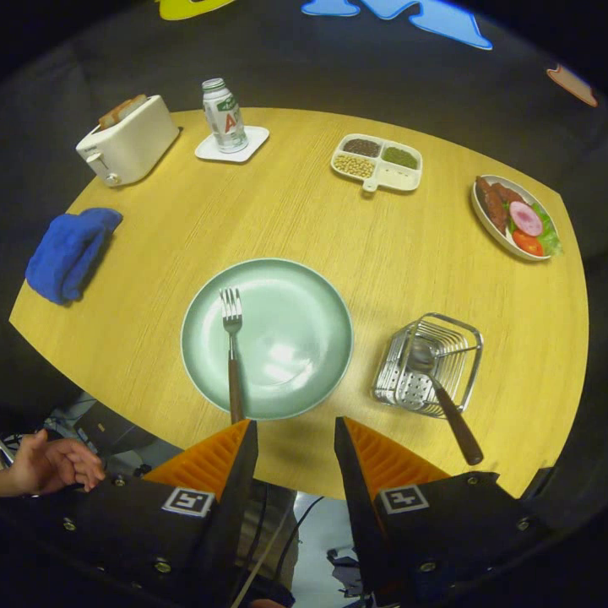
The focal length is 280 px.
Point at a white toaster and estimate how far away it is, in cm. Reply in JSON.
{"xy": [128, 139], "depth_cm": 33.8}
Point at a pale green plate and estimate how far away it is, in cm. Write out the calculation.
Location: (293, 287)
Opposite edges: (181, 339), (353, 339)
Size in pixels = 353 - 181 = 172 px
Actual size ~ 20.5 cm
Distance from the camera = focal length * actual size / size in pixels = 280 * 20.5 / 172 = 33.4 cm
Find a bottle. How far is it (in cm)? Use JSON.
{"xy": [224, 116], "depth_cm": 34.3}
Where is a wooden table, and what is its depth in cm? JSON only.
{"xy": [301, 219], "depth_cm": 38.7}
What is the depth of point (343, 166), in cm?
40.0
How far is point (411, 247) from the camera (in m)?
0.367
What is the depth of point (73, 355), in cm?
34.2
